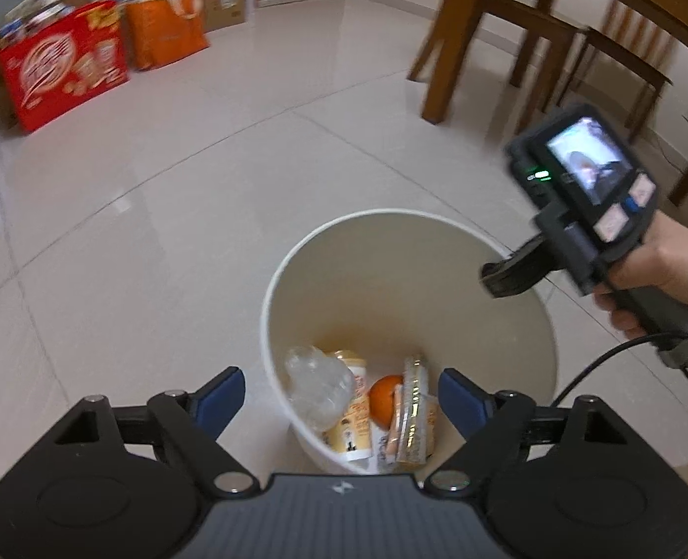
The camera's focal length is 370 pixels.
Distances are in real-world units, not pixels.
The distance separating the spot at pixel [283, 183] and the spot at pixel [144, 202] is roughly 312 mm.
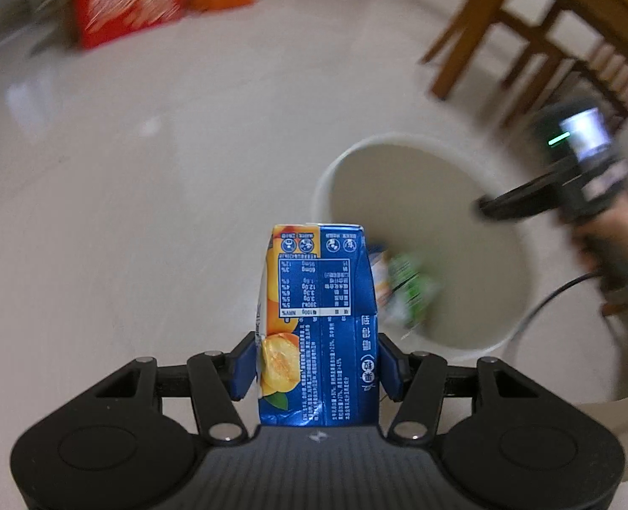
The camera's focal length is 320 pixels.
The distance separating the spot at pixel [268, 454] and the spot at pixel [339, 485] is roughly 16 mm.
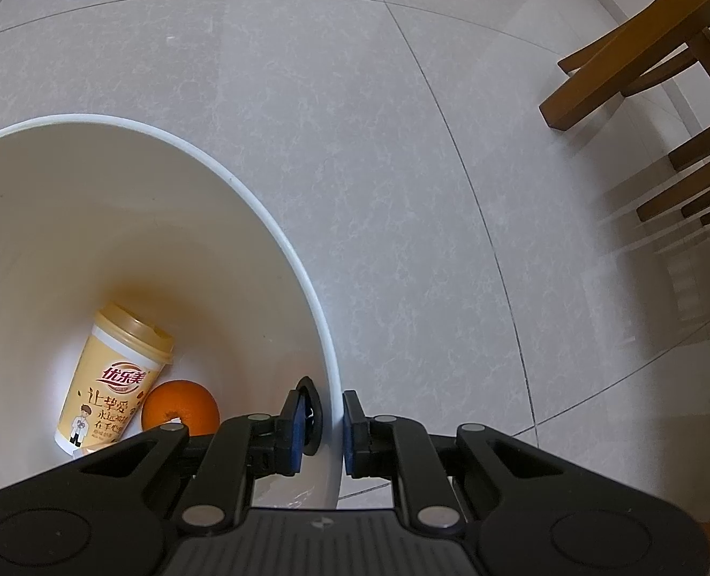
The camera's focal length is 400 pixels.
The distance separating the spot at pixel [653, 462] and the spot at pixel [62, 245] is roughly 810 mm.
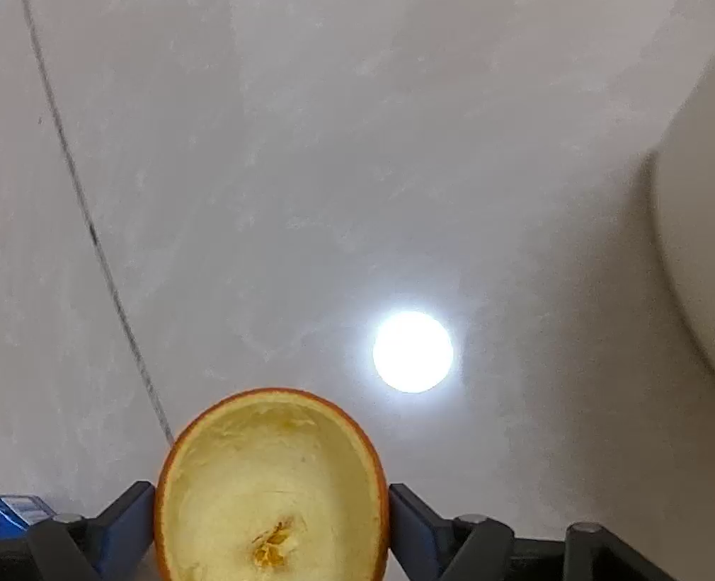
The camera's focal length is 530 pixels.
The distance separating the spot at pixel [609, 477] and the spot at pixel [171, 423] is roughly 194 mm.
